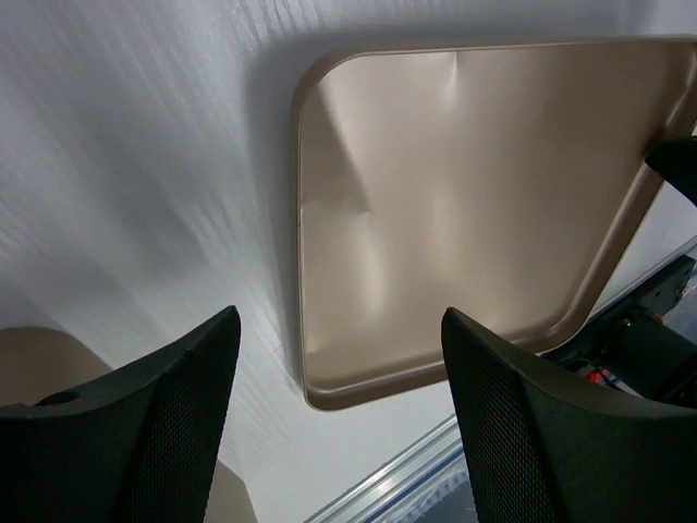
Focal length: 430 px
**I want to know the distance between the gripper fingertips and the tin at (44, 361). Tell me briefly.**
Right now, the tin at (44, 361) is 9.4 cm from the gripper tips.

